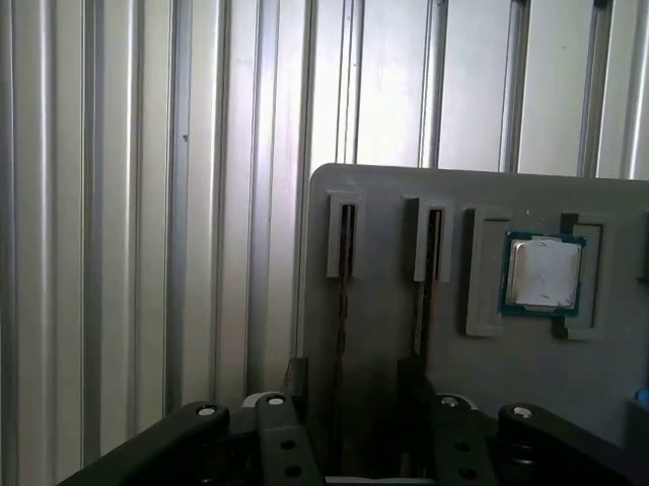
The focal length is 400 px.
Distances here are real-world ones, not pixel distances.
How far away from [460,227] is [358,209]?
0.05m

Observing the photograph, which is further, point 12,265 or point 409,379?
point 12,265

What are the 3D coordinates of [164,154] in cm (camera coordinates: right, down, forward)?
(-7.5, -4.4, 18.8)

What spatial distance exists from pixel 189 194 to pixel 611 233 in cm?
19.4

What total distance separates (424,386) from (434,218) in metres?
0.07

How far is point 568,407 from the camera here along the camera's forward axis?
19.4 centimetres

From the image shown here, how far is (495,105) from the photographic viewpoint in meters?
0.19

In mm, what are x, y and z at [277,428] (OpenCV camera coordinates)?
(-11, 43, 94)

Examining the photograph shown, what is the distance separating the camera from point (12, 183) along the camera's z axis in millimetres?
187

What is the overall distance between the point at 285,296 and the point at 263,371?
0.04 metres

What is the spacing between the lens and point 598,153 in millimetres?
192

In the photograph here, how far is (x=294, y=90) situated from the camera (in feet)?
0.61

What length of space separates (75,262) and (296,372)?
0.414ft

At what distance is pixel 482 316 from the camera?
0.18 metres

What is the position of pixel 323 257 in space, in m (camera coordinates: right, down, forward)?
(0.000, 0.005, 0.185)

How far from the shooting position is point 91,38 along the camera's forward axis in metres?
0.18

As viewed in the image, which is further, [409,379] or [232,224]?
[232,224]

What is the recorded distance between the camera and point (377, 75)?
0.615ft

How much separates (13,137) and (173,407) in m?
0.15

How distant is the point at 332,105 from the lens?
0.616 ft
